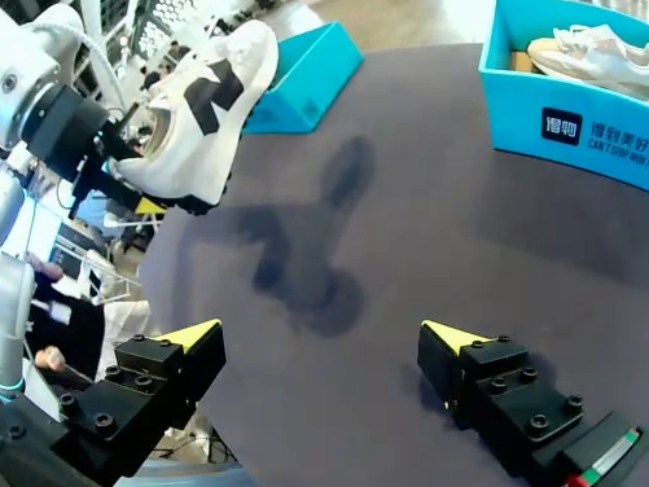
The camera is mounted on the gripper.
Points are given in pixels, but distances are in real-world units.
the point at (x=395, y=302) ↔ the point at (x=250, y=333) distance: 26 centimeters
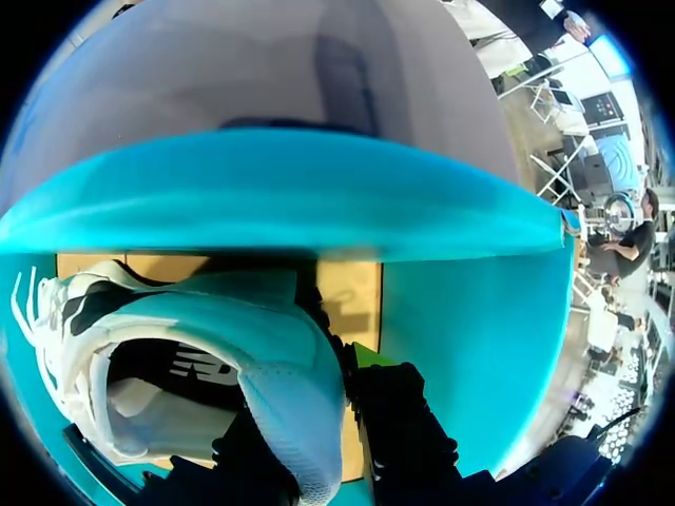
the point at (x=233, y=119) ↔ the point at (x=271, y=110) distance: 3 centimeters
